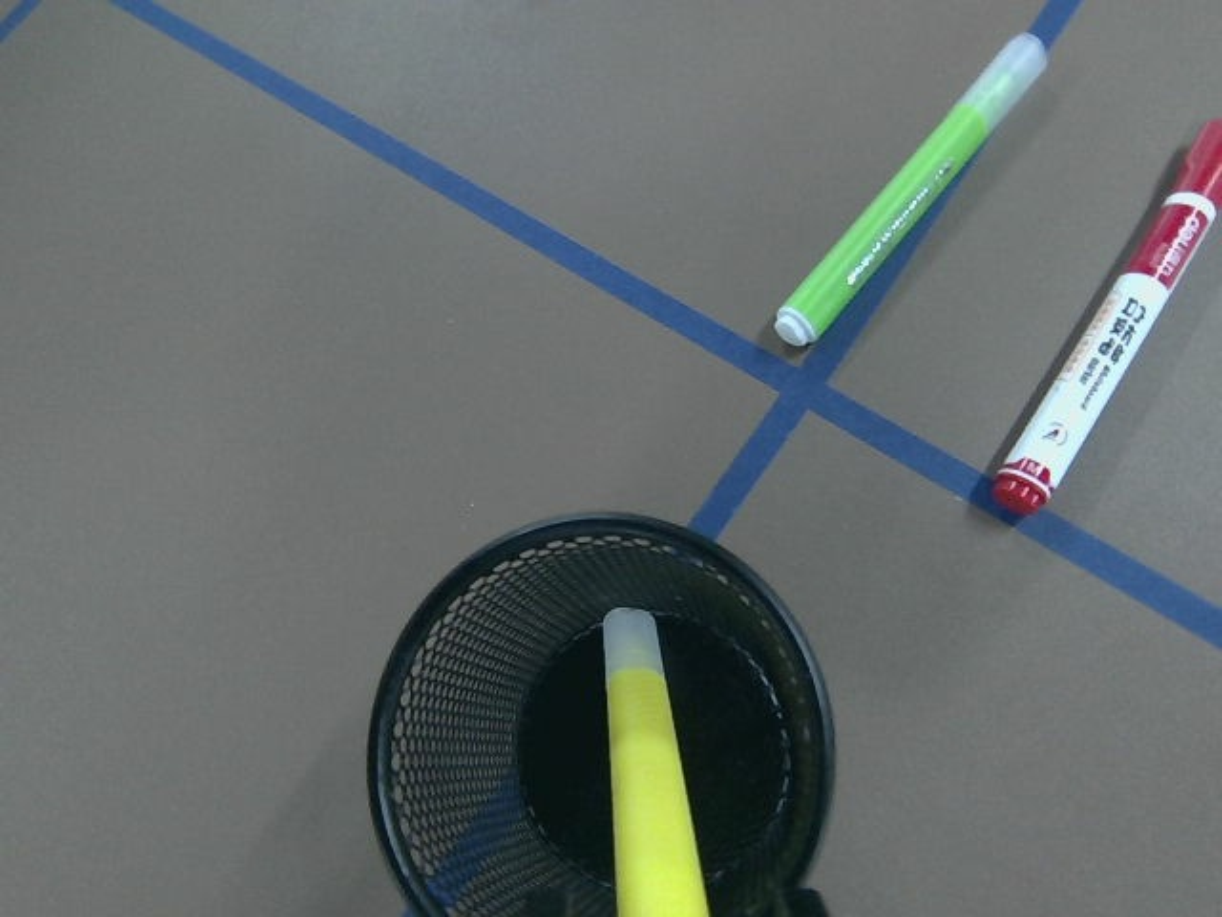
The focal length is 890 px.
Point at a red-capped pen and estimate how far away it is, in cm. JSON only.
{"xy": [1106, 333], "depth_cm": 26.0}
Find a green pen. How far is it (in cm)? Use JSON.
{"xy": [915, 193], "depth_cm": 28.6}
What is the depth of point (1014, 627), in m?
0.251
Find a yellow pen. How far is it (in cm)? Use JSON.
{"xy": [650, 782], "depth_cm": 17.8}
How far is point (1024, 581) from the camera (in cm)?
25.5
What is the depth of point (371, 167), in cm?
34.0
